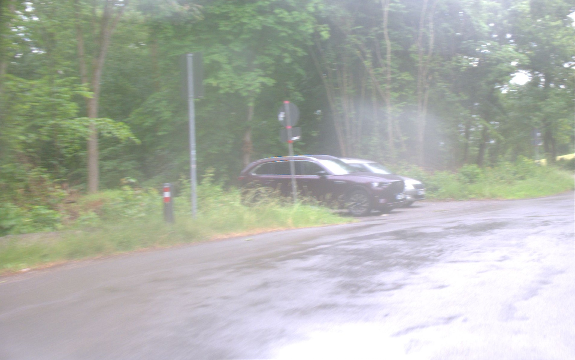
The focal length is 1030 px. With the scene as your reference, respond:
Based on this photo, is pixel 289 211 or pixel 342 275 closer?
pixel 342 275

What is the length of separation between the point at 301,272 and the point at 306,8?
32819 millimetres

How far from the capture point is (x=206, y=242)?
1758 cm

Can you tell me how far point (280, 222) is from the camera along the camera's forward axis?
20755 mm

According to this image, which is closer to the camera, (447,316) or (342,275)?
(447,316)

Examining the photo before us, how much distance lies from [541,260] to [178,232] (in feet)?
20.5

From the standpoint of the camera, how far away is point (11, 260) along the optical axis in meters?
13.7

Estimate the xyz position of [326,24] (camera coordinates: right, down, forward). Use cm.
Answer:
(175, -634, 4325)

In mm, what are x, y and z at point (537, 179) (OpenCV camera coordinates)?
(10664, 132, 43478)

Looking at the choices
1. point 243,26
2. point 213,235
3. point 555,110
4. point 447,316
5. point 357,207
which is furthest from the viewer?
point 555,110

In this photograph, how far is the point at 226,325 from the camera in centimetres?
910

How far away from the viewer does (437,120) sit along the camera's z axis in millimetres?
53272

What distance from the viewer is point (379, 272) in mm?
12488

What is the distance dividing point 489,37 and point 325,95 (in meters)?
11.1

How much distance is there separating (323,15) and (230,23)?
6.65m

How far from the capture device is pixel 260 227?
19.9m

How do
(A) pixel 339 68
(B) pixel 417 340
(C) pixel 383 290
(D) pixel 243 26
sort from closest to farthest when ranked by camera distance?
(B) pixel 417 340
(C) pixel 383 290
(D) pixel 243 26
(A) pixel 339 68

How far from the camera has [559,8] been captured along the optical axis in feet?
173

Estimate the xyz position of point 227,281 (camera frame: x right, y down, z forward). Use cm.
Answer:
(-68, 122, 1196)

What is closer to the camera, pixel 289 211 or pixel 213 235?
pixel 213 235

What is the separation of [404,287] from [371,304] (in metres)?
1.18

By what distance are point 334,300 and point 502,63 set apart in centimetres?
4323

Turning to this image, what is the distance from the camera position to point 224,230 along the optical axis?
1910cm
